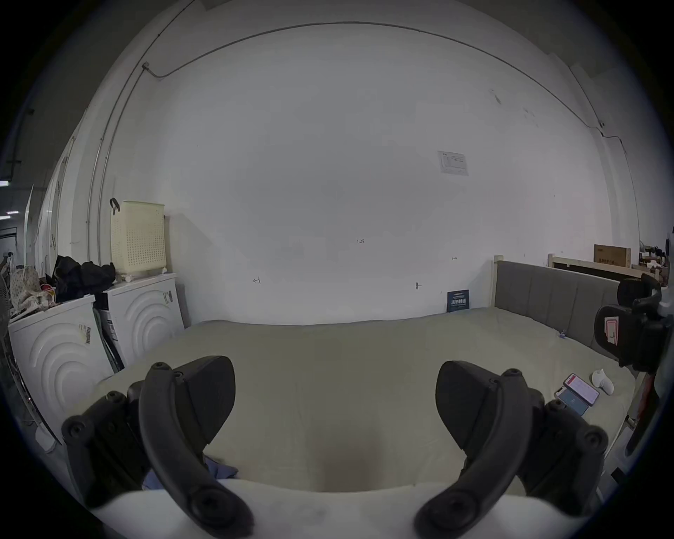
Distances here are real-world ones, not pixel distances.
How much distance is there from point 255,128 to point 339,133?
559 millimetres

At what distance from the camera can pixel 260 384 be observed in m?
0.559

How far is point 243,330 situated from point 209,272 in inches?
18.84

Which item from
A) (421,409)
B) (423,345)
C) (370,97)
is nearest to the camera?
(421,409)

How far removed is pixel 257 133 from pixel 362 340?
1378 millimetres

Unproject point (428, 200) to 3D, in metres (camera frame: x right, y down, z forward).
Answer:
(0.554, -0.425, 1.089)

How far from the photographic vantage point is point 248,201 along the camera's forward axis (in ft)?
3.587

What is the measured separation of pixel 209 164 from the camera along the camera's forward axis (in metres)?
1.052

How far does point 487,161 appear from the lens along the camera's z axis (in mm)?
1040

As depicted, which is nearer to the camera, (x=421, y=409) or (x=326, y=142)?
(x=421, y=409)

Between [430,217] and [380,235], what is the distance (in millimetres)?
344

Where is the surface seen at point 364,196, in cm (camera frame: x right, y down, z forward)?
(15.3, -42.5, 109.0)

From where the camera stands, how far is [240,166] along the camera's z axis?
1059 millimetres

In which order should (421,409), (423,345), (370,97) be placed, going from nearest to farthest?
(421,409) → (423,345) → (370,97)

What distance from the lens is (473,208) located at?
1.089 meters

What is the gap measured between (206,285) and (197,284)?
87 millimetres

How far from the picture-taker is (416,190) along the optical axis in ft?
3.549

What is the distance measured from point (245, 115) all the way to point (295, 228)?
91.7 centimetres

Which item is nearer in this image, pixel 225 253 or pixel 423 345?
pixel 423 345

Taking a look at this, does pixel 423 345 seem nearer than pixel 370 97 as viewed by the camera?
Yes

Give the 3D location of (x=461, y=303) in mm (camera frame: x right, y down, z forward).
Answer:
(826, 222, 1155)

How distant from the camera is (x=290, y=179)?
107.6cm

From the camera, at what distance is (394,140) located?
1.039m
